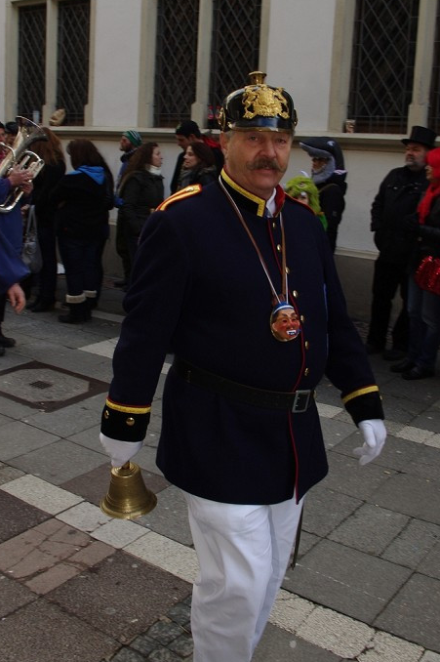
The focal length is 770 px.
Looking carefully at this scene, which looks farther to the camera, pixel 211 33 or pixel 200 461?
pixel 211 33

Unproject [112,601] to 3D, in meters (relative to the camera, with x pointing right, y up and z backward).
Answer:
(-0.45, -1.12, -3.27)

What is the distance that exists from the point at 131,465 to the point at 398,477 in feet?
8.06

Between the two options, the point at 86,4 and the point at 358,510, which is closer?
the point at 358,510

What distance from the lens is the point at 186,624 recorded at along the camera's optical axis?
314 cm

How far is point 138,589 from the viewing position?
336cm

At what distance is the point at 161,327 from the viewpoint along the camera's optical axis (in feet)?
7.53

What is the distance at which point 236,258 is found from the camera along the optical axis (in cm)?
231

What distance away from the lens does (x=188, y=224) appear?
230 centimetres

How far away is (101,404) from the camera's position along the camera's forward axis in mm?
5607

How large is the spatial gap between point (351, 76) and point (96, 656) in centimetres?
678

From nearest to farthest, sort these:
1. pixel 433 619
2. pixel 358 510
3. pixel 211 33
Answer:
pixel 433 619 < pixel 358 510 < pixel 211 33

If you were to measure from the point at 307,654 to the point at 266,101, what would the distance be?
79.9 inches

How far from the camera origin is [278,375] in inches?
92.8

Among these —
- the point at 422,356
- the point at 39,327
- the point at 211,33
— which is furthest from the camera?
the point at 211,33

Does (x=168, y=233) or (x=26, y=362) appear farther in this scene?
(x=26, y=362)

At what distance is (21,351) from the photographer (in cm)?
690

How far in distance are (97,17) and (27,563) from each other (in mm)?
8682

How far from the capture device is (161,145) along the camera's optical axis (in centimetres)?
992

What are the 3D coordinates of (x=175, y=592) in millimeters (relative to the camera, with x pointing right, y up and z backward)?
(-191, -1107, -3347)

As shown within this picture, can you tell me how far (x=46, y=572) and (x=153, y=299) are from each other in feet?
5.76

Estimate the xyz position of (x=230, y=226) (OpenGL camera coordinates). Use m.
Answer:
(0.03, 0.32, -2.35)

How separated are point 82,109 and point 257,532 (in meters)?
9.86
